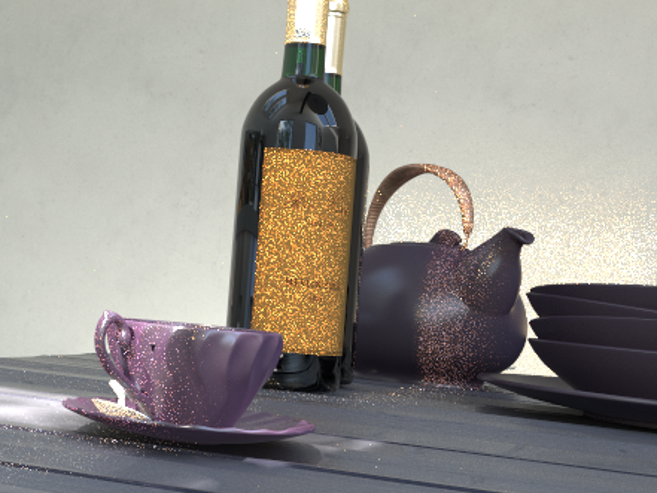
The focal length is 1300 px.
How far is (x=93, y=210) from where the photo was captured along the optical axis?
196 inches

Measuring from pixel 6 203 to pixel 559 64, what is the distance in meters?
2.10

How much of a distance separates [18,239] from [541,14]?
6.86ft

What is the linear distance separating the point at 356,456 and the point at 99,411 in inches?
4.8

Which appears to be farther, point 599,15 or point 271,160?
point 599,15

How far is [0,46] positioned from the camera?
507 cm

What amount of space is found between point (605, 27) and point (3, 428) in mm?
4335

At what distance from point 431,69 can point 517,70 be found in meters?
0.29

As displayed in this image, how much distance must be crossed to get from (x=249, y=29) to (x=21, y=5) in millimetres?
939

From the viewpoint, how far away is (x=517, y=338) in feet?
4.47

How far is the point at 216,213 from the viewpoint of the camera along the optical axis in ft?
16.0

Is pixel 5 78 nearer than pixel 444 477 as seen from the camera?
No

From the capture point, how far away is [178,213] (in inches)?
193

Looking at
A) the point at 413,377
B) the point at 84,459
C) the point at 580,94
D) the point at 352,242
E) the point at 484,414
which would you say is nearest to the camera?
the point at 84,459

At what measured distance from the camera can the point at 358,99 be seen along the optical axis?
4.82m

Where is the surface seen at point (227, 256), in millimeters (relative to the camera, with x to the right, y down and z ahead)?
(-378, 39, 4868)

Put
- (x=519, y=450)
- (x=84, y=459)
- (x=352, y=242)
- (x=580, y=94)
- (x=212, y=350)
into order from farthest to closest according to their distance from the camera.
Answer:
1. (x=580, y=94)
2. (x=352, y=242)
3. (x=519, y=450)
4. (x=212, y=350)
5. (x=84, y=459)

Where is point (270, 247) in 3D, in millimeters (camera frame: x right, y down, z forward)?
(-45, 1, 998)

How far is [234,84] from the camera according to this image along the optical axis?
4900 mm

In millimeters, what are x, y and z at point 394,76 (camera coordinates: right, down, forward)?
(225, -606, 4805)

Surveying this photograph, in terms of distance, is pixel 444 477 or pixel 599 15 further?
pixel 599 15

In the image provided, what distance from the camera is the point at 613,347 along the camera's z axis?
99 cm

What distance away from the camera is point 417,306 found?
1.31m
